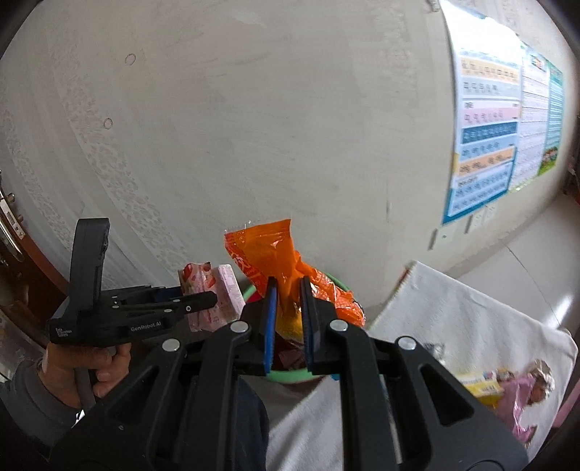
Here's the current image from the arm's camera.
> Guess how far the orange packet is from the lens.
That's 121 mm.
